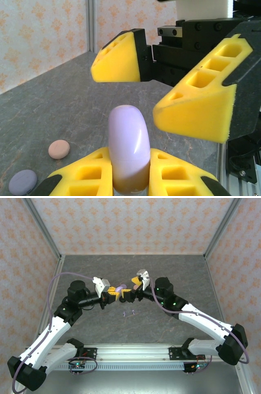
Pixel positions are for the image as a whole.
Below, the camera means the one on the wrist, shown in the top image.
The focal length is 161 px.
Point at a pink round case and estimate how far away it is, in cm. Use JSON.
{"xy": [59, 149], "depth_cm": 39.1}
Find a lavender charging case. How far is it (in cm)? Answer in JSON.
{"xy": [128, 135], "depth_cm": 7.2}
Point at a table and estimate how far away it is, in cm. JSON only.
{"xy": [61, 106], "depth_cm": 53.2}
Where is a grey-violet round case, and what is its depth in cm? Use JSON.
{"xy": [23, 182], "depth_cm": 32.4}
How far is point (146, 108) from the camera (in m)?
0.577
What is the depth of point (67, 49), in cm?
77.9
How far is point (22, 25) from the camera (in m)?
0.553
